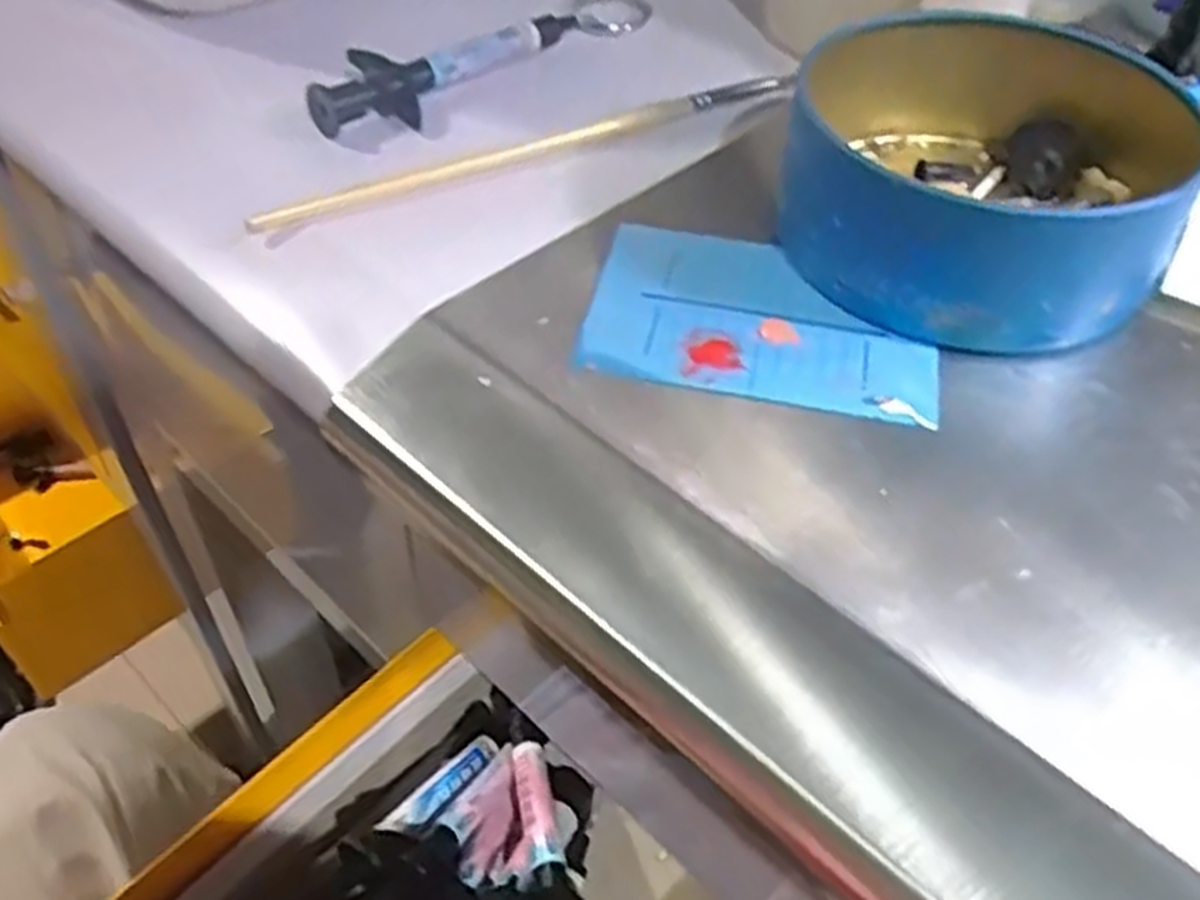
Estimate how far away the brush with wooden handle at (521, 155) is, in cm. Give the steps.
Edges: (246, 228), (796, 75)
True size ≈ 16.5 cm
Size in pixels = sqrt((796 - 246)^2 + (228 - 75)^2) = 571 px
Focal length ≈ 1010 px
Depth = focal length * true size / size in pixels = 1010 * 16.5 / 571 = 29.2 cm
